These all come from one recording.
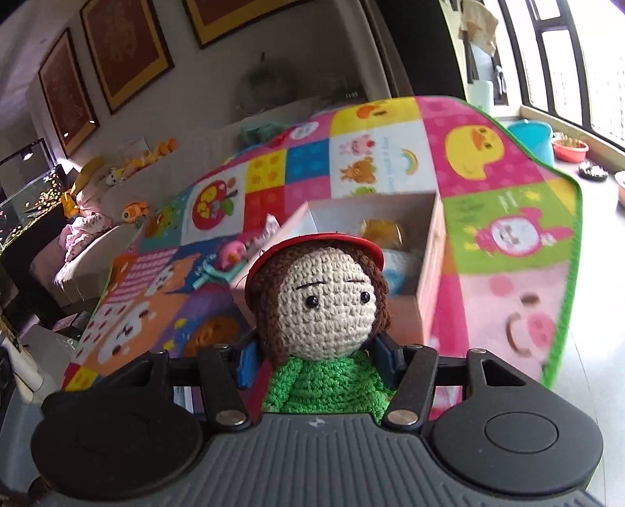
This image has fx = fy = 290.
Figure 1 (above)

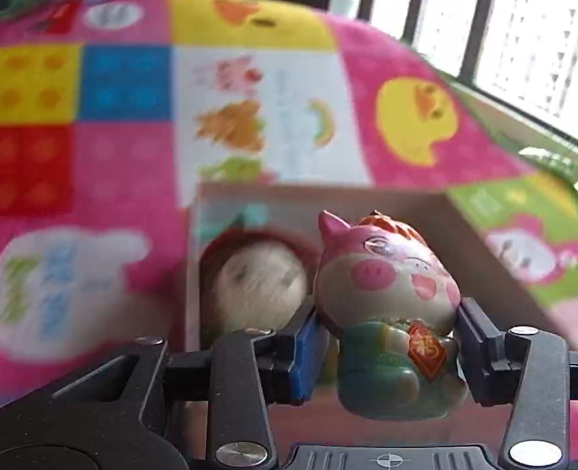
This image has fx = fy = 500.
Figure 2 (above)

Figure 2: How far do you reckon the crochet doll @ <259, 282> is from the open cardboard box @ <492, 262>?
Approximately 6.1 inches

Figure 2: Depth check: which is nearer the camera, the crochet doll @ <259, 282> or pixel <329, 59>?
The crochet doll @ <259, 282>

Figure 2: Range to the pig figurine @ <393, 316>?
Approximately 4.8 inches

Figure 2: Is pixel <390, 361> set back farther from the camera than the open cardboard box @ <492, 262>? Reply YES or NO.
NO

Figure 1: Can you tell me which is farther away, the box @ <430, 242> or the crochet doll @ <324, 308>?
The box

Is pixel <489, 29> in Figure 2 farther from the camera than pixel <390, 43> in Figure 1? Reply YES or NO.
YES

